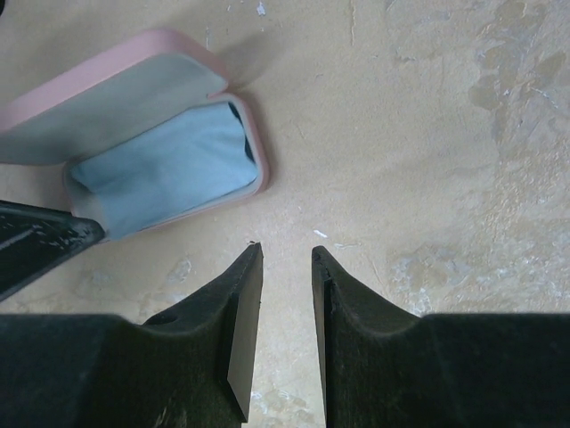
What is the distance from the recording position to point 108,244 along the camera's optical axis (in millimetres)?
287

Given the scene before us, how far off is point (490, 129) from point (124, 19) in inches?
10.24

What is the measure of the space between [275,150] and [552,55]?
0.544 feet

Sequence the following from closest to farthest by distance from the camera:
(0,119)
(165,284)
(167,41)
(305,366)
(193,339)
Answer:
(193,339) < (167,41) < (0,119) < (305,366) < (165,284)

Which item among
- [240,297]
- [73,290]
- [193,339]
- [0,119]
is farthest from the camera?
[73,290]

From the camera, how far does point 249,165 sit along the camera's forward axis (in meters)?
0.241

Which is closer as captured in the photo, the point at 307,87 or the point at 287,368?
the point at 307,87

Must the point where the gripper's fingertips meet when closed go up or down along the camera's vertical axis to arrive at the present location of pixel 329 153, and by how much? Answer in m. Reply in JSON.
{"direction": "up", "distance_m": 0.058}

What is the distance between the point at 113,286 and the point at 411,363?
303 millimetres

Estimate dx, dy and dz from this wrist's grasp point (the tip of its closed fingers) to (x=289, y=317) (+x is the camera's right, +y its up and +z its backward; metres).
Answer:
(0.000, -0.056, -0.103)

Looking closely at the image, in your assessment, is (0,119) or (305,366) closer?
(0,119)

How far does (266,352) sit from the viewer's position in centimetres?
26.3

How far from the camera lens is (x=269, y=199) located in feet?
0.799

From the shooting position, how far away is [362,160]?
0.223m

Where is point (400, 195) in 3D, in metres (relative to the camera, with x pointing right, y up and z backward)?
(0.069, 0.015, -0.220)

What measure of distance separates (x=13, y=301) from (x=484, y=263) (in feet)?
1.315

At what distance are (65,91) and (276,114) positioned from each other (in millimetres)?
120

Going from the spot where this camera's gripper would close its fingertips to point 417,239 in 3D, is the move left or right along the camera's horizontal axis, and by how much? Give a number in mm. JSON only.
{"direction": "right", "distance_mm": 81}

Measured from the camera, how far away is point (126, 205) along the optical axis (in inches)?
10.80

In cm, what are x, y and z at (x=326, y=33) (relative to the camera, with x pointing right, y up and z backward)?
(2.2, 11.6, -21.7)

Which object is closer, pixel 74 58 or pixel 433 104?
pixel 433 104

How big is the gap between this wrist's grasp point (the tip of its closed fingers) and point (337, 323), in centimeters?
7.1

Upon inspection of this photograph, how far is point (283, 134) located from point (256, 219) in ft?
0.204

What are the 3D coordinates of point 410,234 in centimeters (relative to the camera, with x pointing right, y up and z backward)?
(7.6, -1.0, -22.2)

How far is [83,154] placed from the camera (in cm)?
26.5

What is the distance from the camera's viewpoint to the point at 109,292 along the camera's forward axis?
0.294 metres

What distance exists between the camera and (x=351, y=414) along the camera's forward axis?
0.240 ft
